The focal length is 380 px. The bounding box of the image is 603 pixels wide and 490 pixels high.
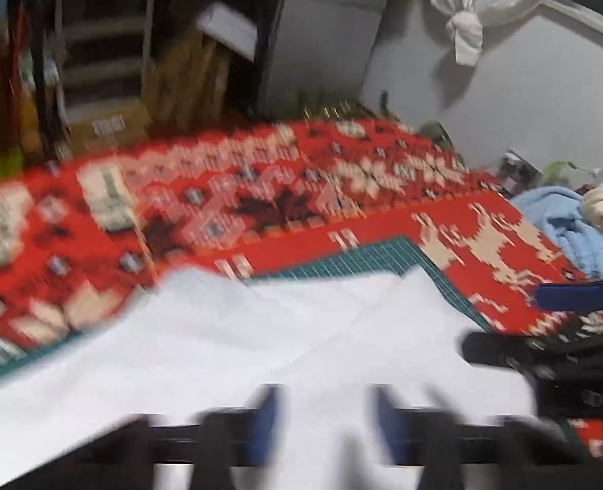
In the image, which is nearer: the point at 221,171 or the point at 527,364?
the point at 527,364

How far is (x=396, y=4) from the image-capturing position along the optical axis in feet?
4.966

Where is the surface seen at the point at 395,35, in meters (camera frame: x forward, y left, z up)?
(1.582, -0.415, 1.005)

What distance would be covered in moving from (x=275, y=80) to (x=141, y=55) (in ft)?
2.161

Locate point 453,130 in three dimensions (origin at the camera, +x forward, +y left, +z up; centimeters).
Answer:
(147.6, -62.0, 50.0)

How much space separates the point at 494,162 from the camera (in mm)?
1316

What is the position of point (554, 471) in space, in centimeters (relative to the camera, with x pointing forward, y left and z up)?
(5.3, -5.0, -4.3)

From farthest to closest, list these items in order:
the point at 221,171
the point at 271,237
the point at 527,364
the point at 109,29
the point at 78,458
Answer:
the point at 109,29 > the point at 221,171 > the point at 271,237 > the point at 527,364 > the point at 78,458

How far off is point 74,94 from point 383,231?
172.0 cm

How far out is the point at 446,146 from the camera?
1.389m

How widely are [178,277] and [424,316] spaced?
7.20 inches

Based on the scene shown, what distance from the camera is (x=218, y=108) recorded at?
5.388 ft

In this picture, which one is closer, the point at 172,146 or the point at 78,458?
the point at 78,458

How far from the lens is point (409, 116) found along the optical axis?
1665mm

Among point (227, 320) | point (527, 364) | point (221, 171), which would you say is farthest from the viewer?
point (221, 171)

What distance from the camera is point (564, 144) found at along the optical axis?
1.062 metres

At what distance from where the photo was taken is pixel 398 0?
1.497 meters

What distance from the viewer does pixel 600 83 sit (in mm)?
875

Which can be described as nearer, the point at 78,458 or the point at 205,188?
the point at 78,458

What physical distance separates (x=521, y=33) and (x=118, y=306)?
1479 millimetres

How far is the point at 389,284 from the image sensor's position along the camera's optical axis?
1.010 feet

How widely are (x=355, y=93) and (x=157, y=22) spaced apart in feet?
3.370

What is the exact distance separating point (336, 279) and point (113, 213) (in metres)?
0.226
